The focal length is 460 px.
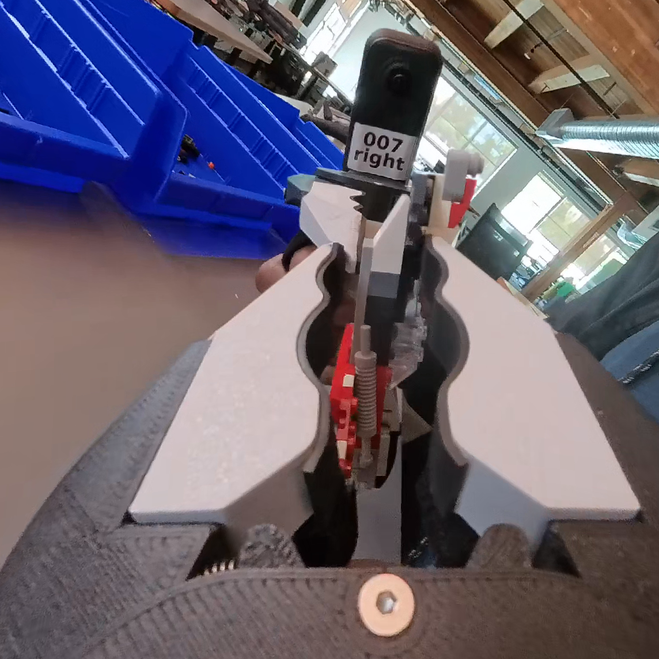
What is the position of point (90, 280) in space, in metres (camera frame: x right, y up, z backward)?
(-0.150, 0.033, -0.315)

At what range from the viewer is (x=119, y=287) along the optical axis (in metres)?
0.329

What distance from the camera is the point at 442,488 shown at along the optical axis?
0.251 feet

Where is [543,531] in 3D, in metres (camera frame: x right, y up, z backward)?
(0.029, -0.027, -0.062)

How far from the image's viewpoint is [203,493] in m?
0.070

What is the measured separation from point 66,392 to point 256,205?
284 mm

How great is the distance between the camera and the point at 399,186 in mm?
261

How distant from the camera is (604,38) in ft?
12.834

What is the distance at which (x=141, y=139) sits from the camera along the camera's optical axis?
0.349 meters

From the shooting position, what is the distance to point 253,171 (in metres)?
0.562

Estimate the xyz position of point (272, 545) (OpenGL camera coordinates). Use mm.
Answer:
(-7, -27, -63)

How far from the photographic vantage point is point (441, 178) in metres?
0.131

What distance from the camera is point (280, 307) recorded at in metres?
0.104

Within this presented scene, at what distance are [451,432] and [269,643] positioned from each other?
0.037m

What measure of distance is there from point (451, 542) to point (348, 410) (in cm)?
19.1
